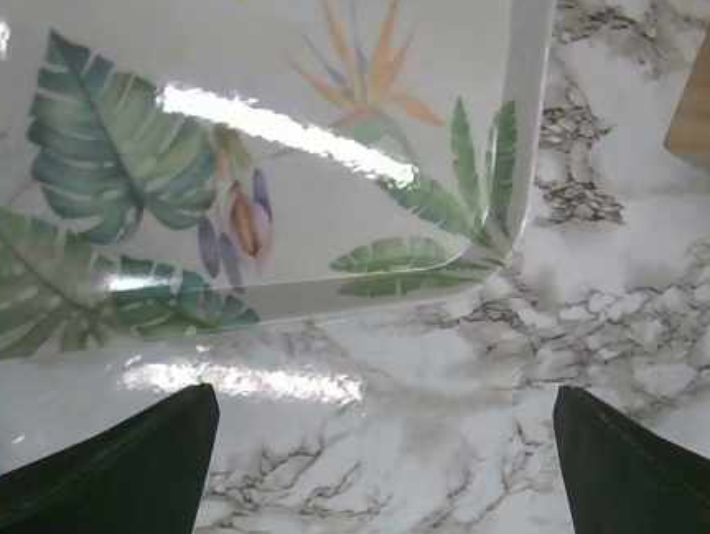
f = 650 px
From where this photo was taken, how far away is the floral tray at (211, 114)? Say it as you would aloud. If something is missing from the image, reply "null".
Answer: twenty-three centimetres
